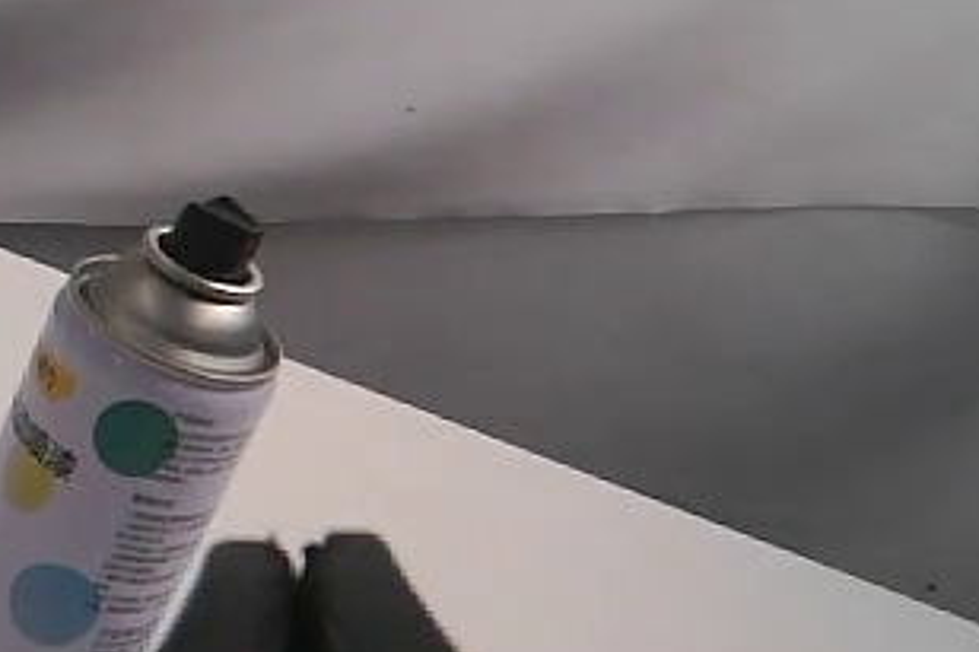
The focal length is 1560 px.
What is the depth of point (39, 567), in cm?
38.7
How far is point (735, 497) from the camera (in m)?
1.094
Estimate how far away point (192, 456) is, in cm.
37.9
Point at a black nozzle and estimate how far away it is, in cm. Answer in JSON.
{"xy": [214, 240], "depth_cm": 37.8}
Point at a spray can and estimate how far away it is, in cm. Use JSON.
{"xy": [138, 405], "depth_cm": 36.9}
